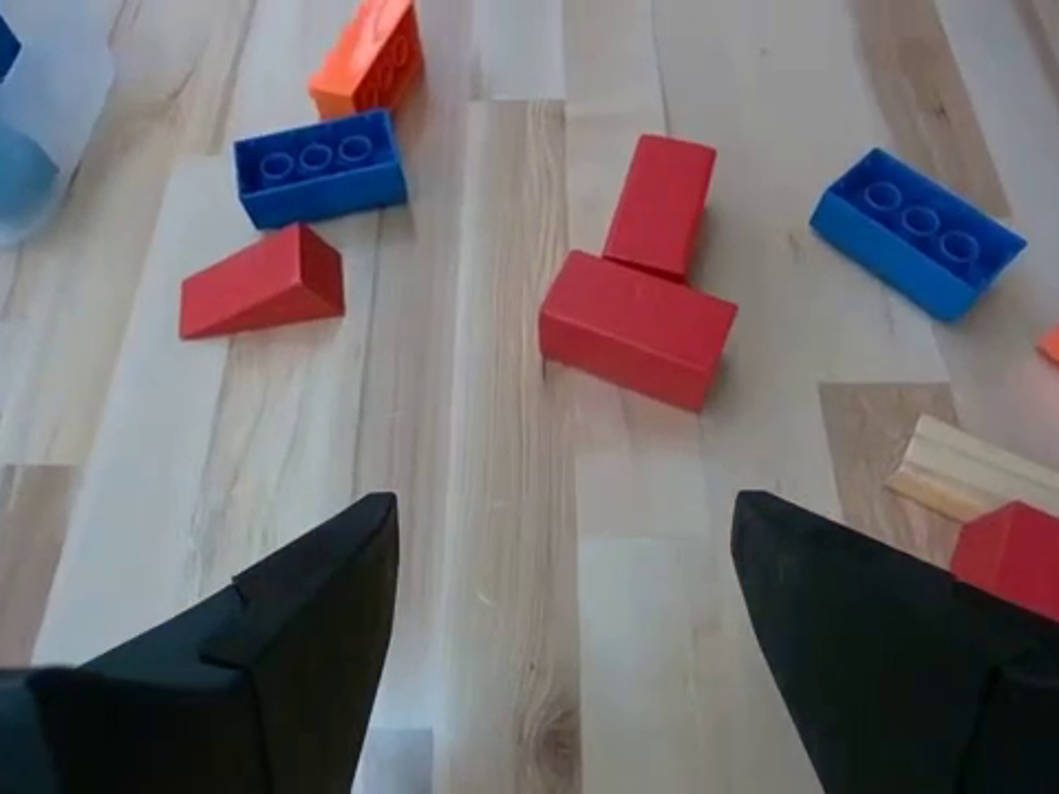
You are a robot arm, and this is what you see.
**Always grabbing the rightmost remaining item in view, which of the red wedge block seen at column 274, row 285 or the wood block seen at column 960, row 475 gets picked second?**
The red wedge block

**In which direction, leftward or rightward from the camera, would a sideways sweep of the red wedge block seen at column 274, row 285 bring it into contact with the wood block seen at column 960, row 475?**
Rightward

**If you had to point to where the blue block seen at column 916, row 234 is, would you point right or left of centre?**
Right

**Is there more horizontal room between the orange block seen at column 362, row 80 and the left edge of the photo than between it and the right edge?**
No

